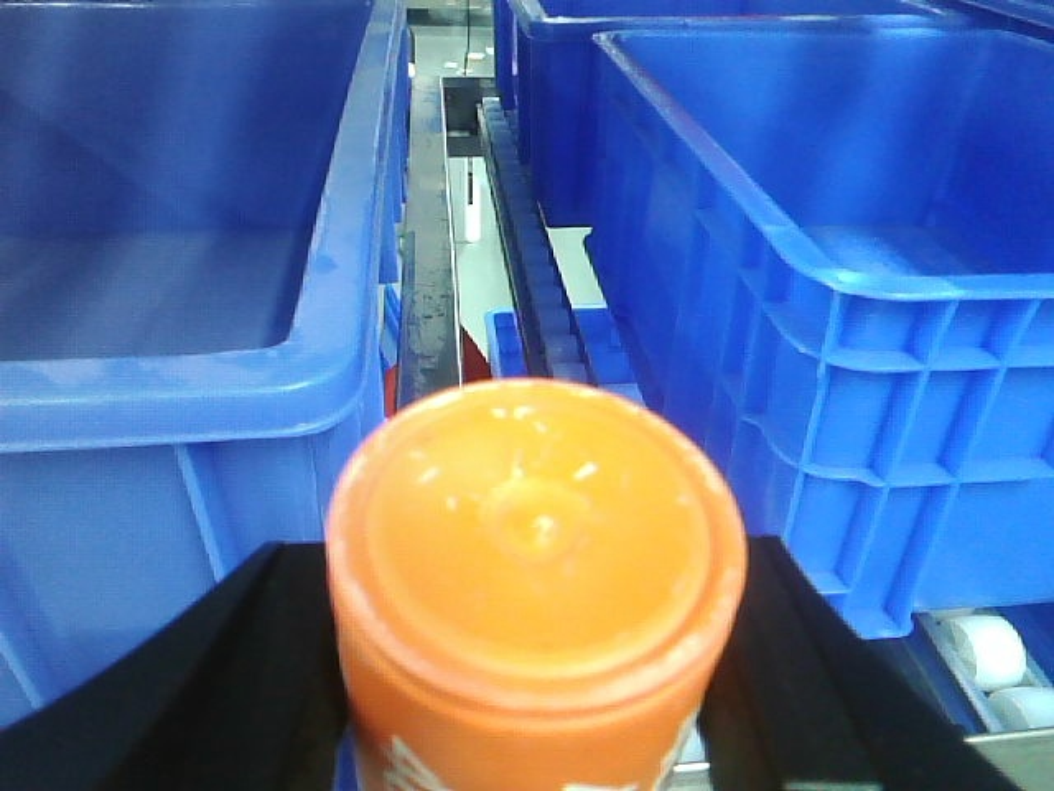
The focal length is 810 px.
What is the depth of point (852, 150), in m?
0.64
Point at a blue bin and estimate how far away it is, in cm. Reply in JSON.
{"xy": [203, 152], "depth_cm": 57.0}
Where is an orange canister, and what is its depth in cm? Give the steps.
Pixel: (536, 547)
Edges: (331, 585), (741, 585)
Apparent span = 741 - 331 = 410 px
Physical span: about 4.2 cm
Distance = focal length * physical span / apparent span = 810 * 4.2 / 410 = 8.3 cm
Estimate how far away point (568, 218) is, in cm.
65.6
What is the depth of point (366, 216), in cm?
24.0
